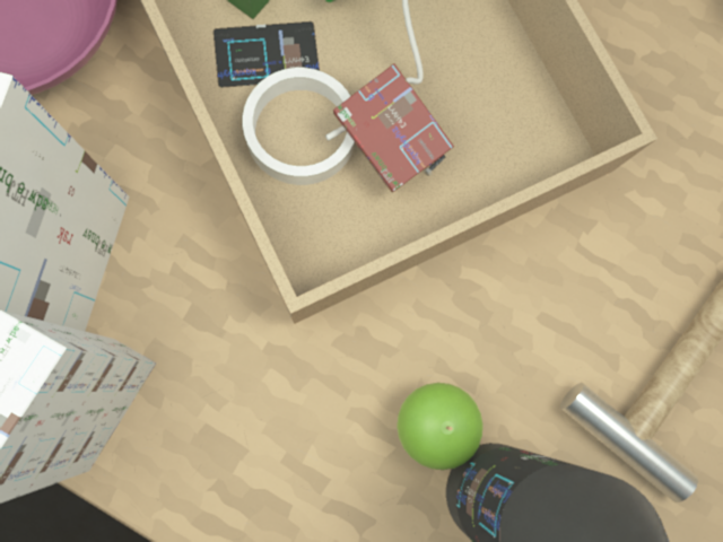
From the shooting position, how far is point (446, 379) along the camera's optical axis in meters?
0.52

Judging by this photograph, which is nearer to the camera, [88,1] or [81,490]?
[81,490]

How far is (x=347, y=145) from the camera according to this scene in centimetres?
52.0

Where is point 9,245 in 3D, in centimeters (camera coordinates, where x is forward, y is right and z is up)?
(36.2, -19.5, 1.4)

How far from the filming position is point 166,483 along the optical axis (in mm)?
491

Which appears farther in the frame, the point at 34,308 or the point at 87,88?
the point at 87,88

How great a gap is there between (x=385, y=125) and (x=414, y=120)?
0.072ft

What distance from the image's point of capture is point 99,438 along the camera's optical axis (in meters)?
0.47

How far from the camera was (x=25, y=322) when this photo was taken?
0.33 m

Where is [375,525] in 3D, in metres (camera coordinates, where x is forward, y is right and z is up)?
(0.496, 0.011, -0.193)

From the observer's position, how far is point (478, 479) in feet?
1.41

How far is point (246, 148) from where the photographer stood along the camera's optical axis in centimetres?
53.9

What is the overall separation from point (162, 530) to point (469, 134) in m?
0.40

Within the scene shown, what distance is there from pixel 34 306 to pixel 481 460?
1.026ft

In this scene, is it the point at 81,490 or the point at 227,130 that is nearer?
the point at 81,490

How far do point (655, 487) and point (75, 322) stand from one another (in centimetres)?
46.3

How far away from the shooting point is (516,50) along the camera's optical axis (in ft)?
1.88
